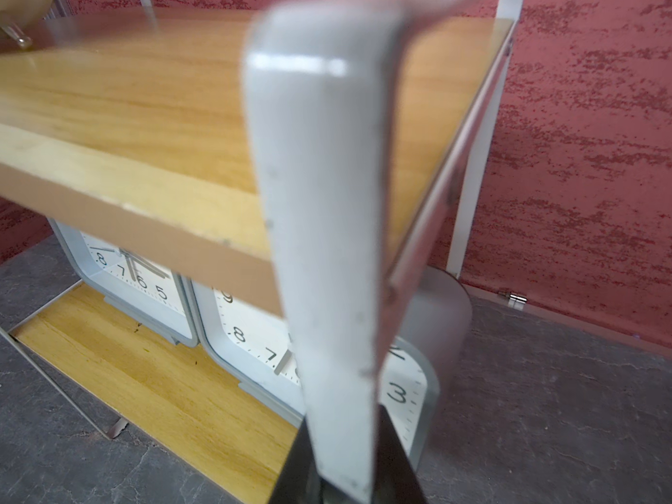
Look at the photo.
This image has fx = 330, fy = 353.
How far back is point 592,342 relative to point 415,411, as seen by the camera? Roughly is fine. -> Behind point 415,411, at a greater camera distance, sits point 592,342, by 27 centimetres.
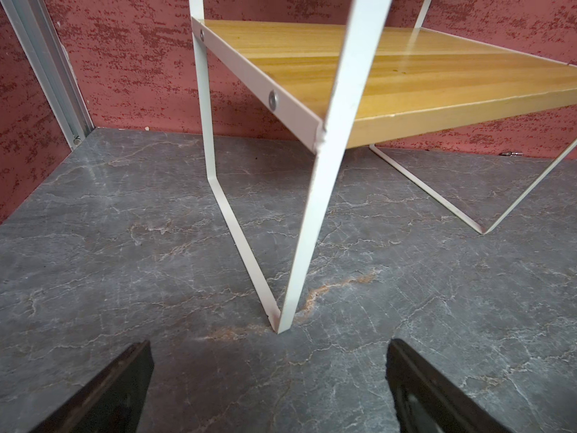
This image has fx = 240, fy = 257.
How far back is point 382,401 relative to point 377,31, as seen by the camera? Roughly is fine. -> Behind point 377,31, at a greater camera distance, sits point 382,401, by 10 centimetres.
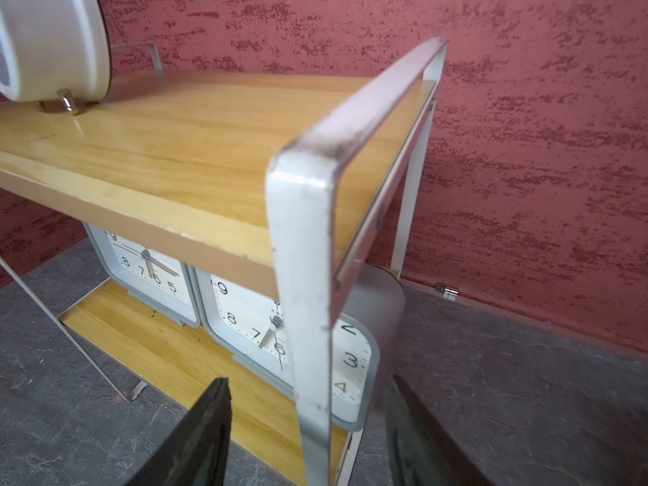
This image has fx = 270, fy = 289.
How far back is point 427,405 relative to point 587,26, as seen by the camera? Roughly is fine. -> Behind point 587,26, at a greater camera distance, sits point 427,405, by 8 centimetres.
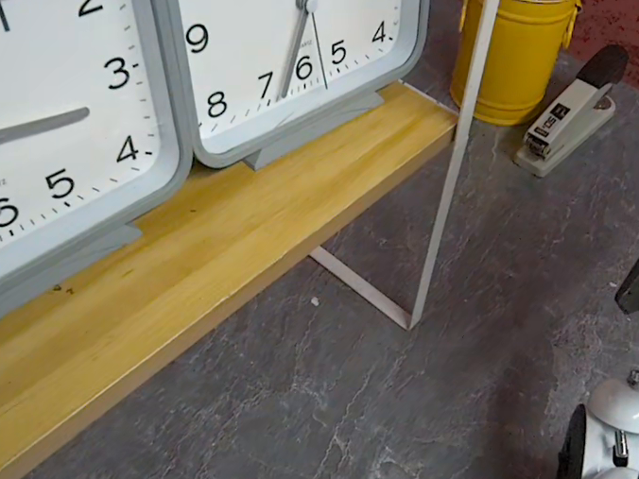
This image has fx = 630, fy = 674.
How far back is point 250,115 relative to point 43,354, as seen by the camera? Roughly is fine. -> Behind point 43,354, at a greater camera distance, sits point 250,115, by 7 centimetres.
